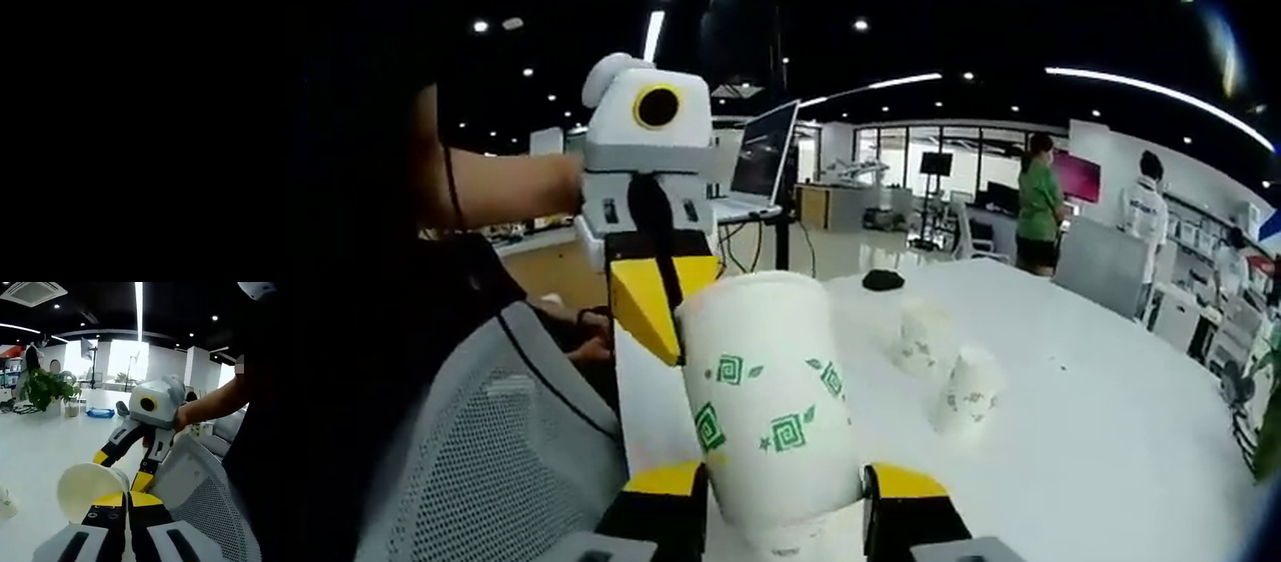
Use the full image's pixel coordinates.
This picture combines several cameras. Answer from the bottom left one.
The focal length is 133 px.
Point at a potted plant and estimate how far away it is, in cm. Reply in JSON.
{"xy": [46, 388], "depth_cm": 61.4}
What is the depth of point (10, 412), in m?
0.762
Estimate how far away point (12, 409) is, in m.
0.791
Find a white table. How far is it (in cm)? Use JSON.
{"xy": [33, 448], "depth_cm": 43.3}
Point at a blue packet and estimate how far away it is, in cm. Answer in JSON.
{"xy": [101, 412], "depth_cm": 83.1}
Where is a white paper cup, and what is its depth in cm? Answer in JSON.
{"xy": [85, 490], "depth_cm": 11.1}
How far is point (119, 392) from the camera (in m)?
1.892
